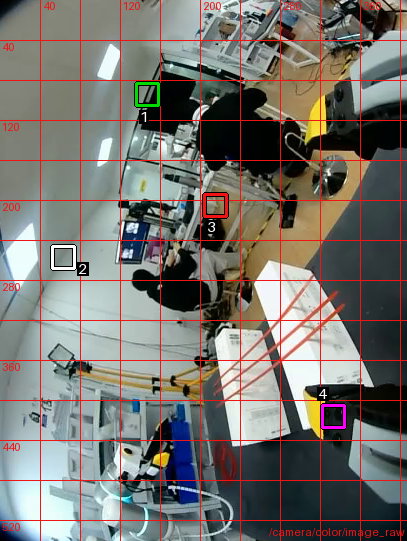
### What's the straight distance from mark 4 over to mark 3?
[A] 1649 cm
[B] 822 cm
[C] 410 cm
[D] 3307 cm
[C] 410 cm

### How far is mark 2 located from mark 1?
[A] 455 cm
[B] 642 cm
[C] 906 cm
[A] 455 cm

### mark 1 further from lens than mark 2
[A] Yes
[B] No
[A] Yes

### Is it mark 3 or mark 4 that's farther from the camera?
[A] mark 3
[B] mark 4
[A] mark 3

